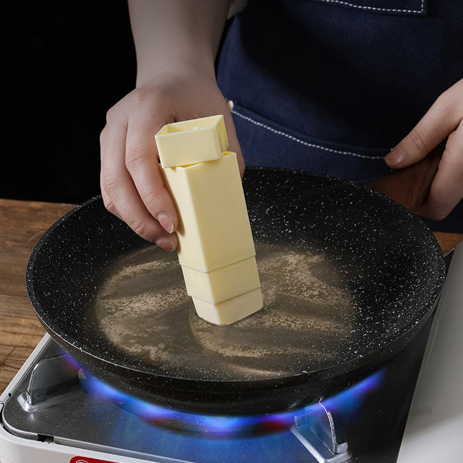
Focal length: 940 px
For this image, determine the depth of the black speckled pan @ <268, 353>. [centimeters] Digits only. 60.4
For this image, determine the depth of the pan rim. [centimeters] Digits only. 52.0
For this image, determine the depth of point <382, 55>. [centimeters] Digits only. 82.9
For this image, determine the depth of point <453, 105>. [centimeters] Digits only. 72.7
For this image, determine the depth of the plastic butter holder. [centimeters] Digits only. 60.7
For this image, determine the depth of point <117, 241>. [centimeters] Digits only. 73.6
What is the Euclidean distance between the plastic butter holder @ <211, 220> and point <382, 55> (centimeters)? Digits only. 30.4
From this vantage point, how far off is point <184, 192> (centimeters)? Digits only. 60.0
